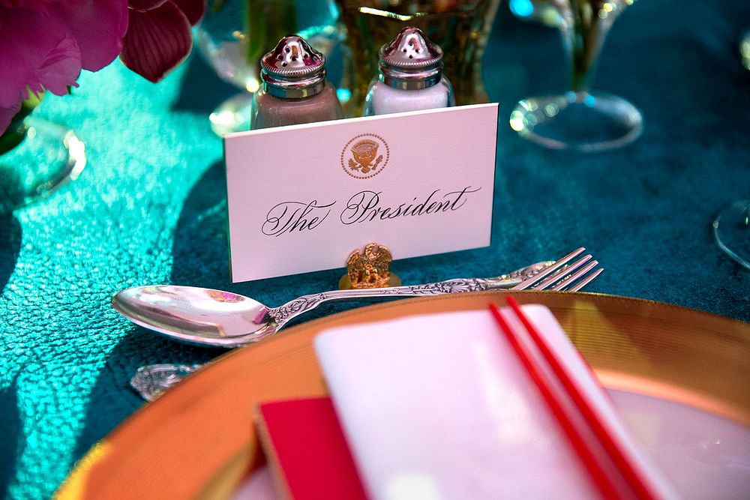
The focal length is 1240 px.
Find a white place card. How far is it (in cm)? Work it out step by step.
Position in the image: (359, 189)
Opposite edges: (229, 214), (494, 164)
Apparent span = √((494 - 229)² + (214 - 164)²) = 270 px
Physical span ≈ 9.6 cm
Distance = focal length · physical span / apparent span = 1240 · 9.6 / 270 = 44.1 cm
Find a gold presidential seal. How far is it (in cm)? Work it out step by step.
Position in the image: (364, 156)
Opposite edges: (343, 169), (387, 144)
Apparent span = √((387 - 343)² + (169 - 144)²) = 51 px
Physical span ≈ 1.8 cm
Distance = focal length · physical span / apparent span = 1240 · 1.8 / 51 = 43.8 cm
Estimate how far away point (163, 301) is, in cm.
41.9
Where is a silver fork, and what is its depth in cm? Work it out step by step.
Position in the image: (535, 281)
Opposite edges: (130, 382), (603, 270)
Apparent span = √((603 - 130)² + (382 - 270)²) = 486 px
Physical span ≈ 17.2 cm
Distance = focal length · physical span / apparent span = 1240 · 17.2 / 486 = 43.9 cm
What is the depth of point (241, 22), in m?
0.531
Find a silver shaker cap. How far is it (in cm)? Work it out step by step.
Position in the image: (293, 69)
Opposite edges: (260, 65), (325, 72)
Apparent span = √((325 - 260)² + (72 - 65)²) = 65 px
Physical span ≈ 2.3 cm
Distance = focal length · physical span / apparent span = 1240 · 2.3 / 65 = 43.9 cm
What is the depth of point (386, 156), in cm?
43.9
